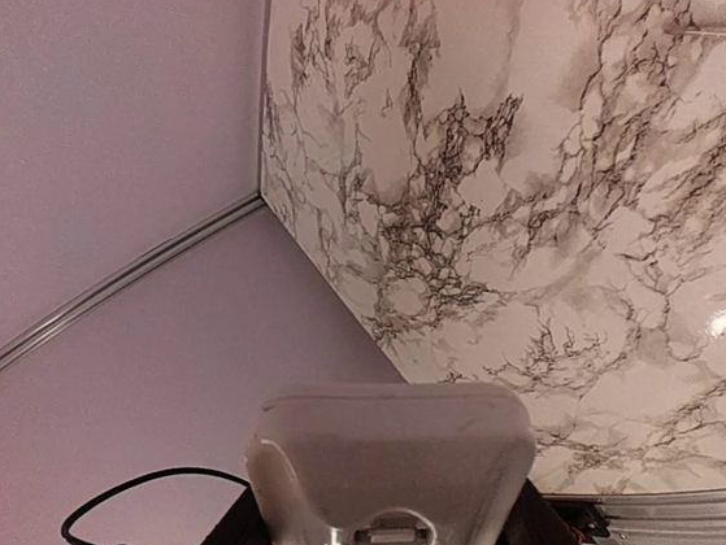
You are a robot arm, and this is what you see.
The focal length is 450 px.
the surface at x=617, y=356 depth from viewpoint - 33.5 cm
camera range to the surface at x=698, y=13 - 15.8 cm
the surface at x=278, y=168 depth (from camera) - 70.4 cm
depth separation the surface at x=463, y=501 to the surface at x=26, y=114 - 32.1 cm
